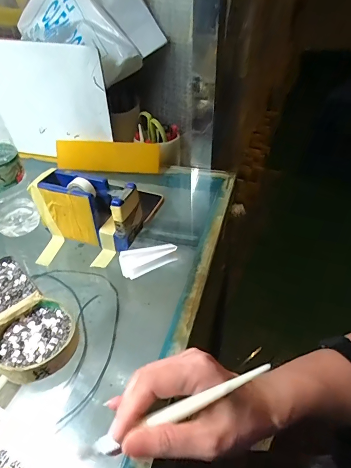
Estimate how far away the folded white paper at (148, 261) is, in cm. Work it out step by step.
Edge pixels: (118, 259), (177, 248)
Actual span: about 7.0 cm
Apparent span = sqrt((177 - 118)^2 + (259 - 248)^2) = 60 px
Focal length: about 340 px
Distance = focal length * actual span / apparent span = 340 * 7.0 / 60 = 39.7 cm
